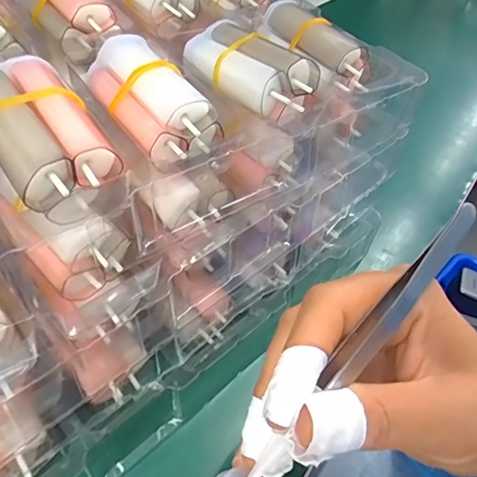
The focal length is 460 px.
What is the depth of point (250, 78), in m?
0.21
